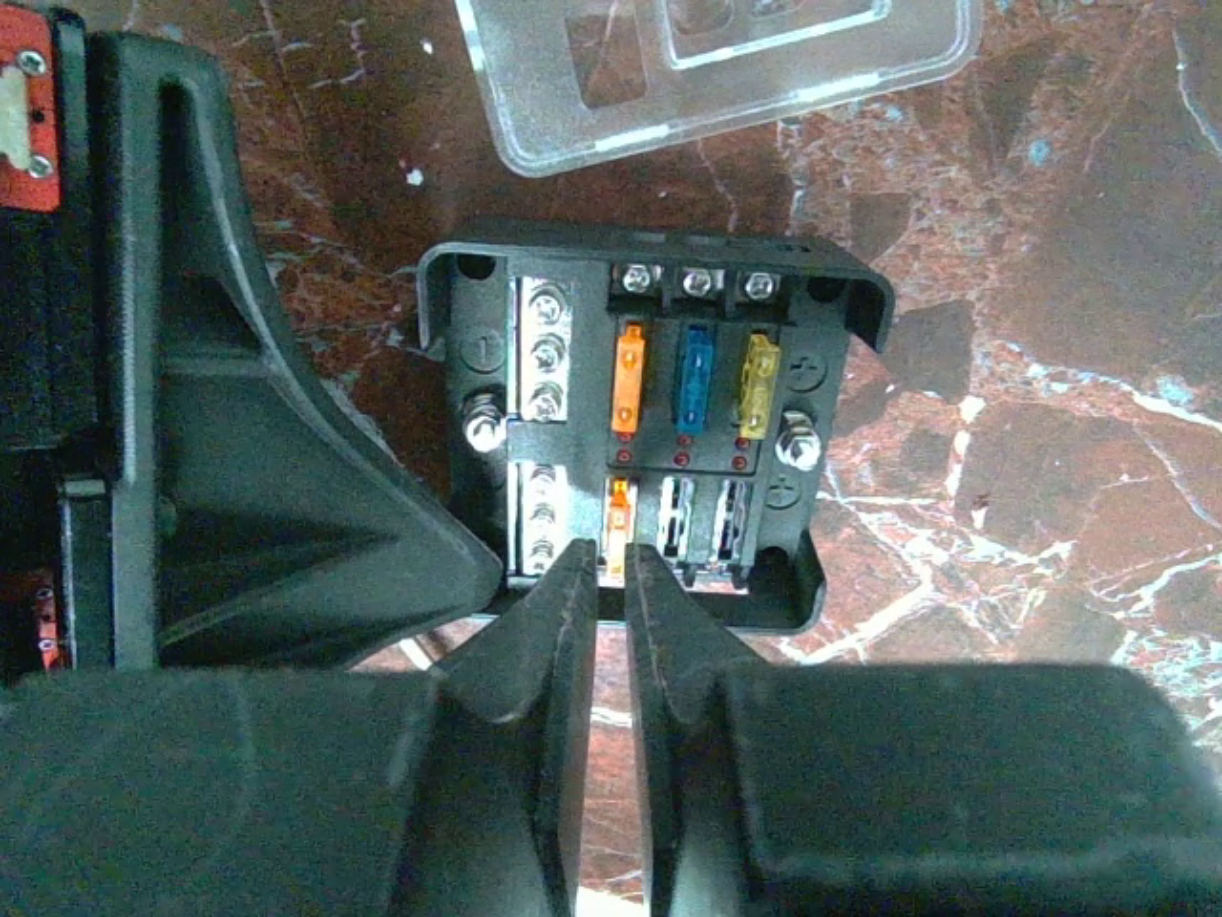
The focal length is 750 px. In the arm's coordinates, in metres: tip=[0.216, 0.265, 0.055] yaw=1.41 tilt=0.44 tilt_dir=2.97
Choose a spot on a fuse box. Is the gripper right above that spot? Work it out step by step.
Fuse box: at (650, 440)
Where the gripper would land: (590, 512)
Offset right in the image ≈ 0.013 m
Offset up in the image ≈ 0.017 m
Image right, in the arm's axes = (cos(yaw), sin(yaw)) = (cos(1.41), sin(1.41)) = (0.160, 0.987)
Image up, in the arm's axes = (-sin(yaw), cos(yaw)) = (-0.987, 0.160)
Move = offset right × image right + offset up × image up = 0.013 × (0.160, 0.987) + 0.017 × (-0.987, 0.160) = (-0.015, 0.016) m
Goal = tip + move = (0.216, 0.265) + (-0.015, 0.016) = (0.201, 0.281) m
Distance to move = √((-0.015)² + 0.016²) = 0.022 m
Lined up (within 0.02 m)? 0.022 ≥ 0.02, so no
